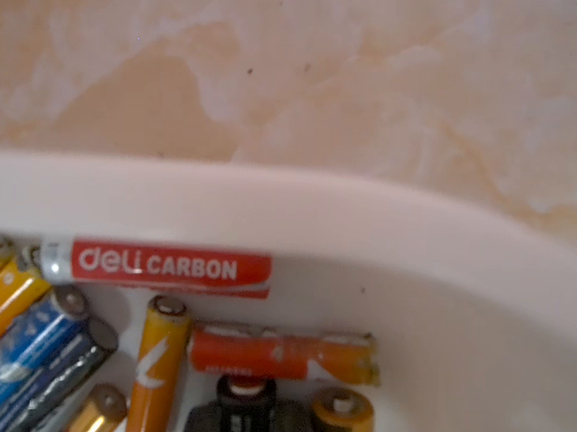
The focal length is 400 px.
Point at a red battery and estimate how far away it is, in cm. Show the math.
Pixel: (228, 348)
Endpoints: (189, 345), (375, 361)
Span in pixels = sqrt((375 - 189)^2 + (361 - 345)^2) = 187 px
Actual span: about 4.1 cm
Distance = focal length * actual span / span in pixels = 400 * 4.1 / 187 = 8.8 cm
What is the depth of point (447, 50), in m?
0.09
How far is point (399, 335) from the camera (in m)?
0.09
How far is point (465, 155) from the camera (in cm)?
9.2
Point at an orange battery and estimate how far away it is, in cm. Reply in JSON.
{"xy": [16, 287], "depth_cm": 8.8}
